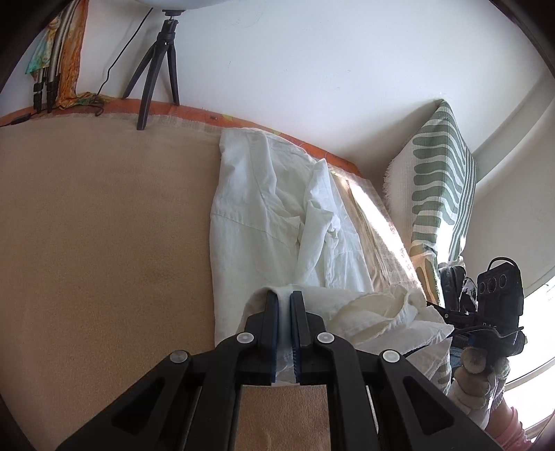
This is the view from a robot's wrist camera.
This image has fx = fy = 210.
How far is the spot at pixel 278,306 to the bed near 104,243, in mm? Roughly is fine. Say it as you would aloud. -> one hundred ninety millimetres
Judge whether the bed near 104,243 lies more than 400 millimetres away from the camera. -> no
Checking: how far is the spot at pixel 339,64 from my camera right now, in mm? Roughly is fine. Say it as you would aloud. -> three hundred forty-nine millimetres
How far does the camera sit from the spot at pixel 383,255, in mm? Roughly is fine. Say it as you would aloud. -> four hundred twenty-three millimetres
